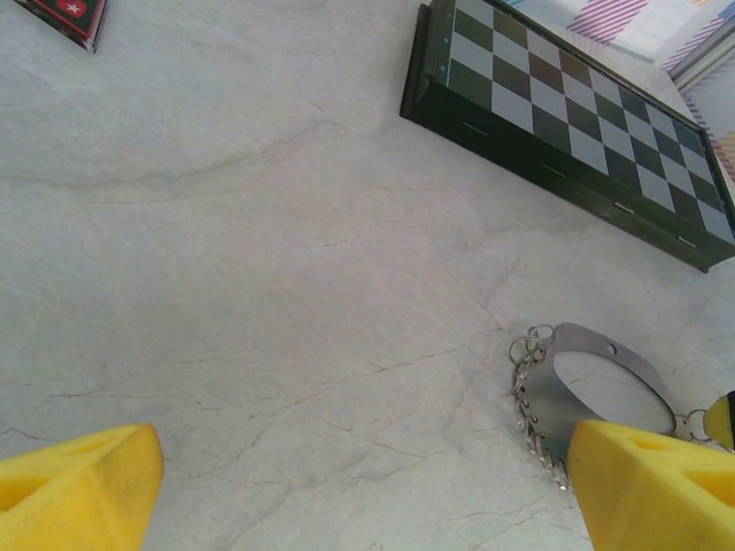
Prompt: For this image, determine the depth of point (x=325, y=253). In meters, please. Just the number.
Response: 0.270

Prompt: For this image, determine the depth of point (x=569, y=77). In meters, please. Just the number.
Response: 0.427

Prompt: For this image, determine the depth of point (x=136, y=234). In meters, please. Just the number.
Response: 0.227

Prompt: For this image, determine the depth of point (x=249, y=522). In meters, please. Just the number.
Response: 0.191

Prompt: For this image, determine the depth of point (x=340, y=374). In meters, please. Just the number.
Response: 0.239

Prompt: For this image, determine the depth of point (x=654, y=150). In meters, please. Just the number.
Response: 0.434

